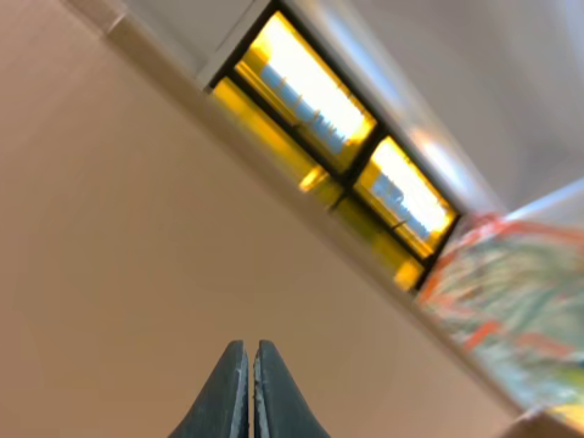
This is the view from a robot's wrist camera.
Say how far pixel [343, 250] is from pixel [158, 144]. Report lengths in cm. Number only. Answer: 29.1
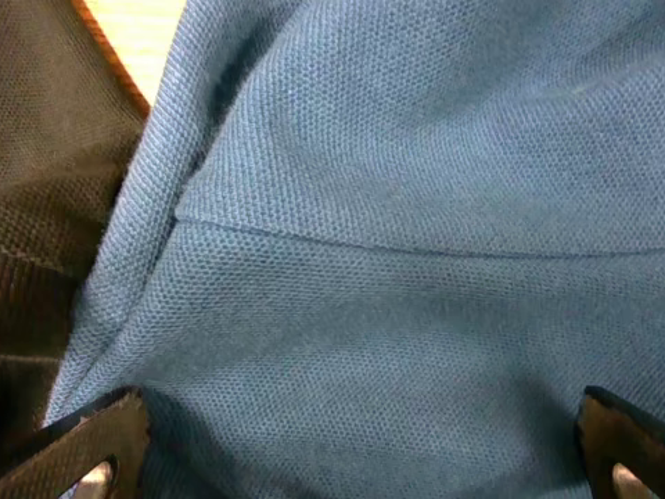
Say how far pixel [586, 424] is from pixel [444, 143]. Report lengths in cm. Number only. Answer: 6.9
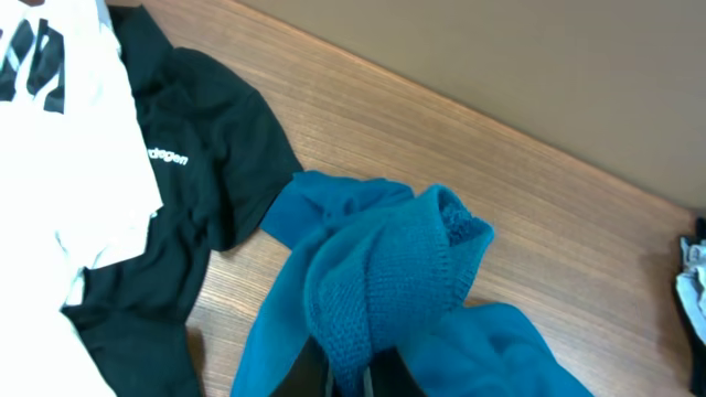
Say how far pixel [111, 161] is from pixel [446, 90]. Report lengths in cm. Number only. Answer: 43.6
